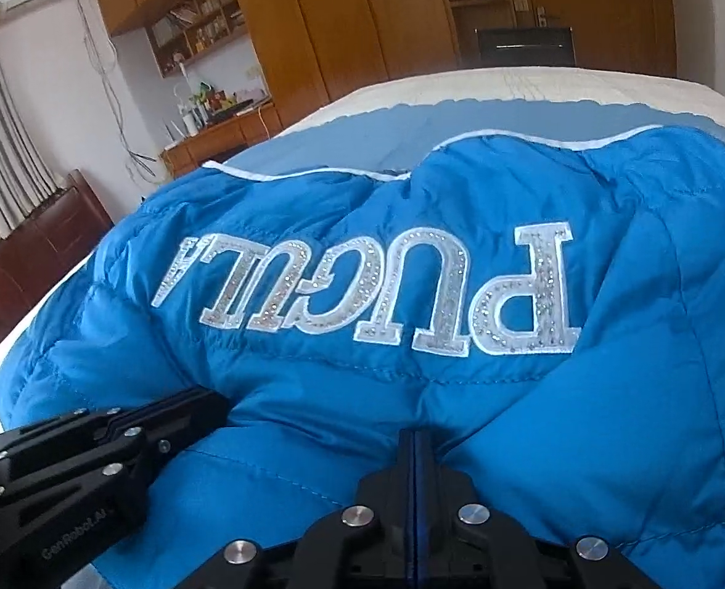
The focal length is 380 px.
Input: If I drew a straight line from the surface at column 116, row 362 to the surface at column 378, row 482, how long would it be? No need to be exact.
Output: 13 cm
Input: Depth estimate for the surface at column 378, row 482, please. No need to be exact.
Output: 8 cm
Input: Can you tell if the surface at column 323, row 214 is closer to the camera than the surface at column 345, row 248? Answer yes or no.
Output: no
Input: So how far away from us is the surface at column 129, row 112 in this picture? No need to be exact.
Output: 223 cm
